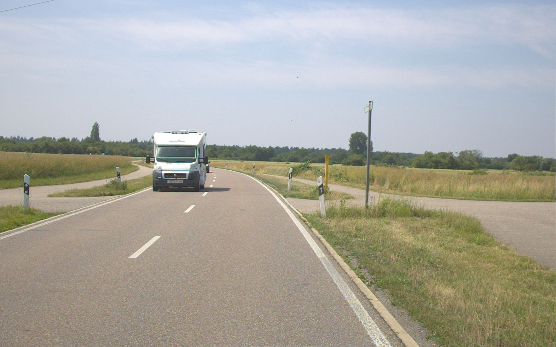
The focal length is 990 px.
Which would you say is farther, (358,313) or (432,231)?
(432,231)

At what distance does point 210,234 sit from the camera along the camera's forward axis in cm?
1896

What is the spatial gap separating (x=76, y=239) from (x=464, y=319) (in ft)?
33.3

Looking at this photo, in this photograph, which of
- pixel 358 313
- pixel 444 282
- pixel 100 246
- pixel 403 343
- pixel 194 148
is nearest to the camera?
pixel 403 343

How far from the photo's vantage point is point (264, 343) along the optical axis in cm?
809

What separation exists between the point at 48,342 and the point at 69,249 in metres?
7.95

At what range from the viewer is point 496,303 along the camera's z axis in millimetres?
10461

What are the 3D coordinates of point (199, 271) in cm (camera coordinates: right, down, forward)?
(-101, 132, 1304)

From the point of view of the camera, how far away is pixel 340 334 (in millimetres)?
8540

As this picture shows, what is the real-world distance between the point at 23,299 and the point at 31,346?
2.65 meters

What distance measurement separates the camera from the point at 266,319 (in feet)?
30.6

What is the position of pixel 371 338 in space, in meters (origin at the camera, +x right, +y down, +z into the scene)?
(0.80, 1.40, 8.29)

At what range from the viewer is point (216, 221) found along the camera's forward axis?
22789 mm

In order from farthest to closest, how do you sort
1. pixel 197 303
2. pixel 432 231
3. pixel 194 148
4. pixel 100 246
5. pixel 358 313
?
pixel 194 148 > pixel 432 231 > pixel 100 246 > pixel 197 303 > pixel 358 313

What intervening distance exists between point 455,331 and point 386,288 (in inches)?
119

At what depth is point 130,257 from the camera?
14.8m

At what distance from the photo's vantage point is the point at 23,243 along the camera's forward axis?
17.2 metres

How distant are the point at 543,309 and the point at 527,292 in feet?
3.97

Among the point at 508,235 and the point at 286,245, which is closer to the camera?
the point at 286,245

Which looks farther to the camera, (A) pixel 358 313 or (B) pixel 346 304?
(B) pixel 346 304

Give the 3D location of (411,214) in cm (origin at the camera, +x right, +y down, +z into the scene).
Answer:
(352, 115, 2583)

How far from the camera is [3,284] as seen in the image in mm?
11662

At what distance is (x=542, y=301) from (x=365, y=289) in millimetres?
2042
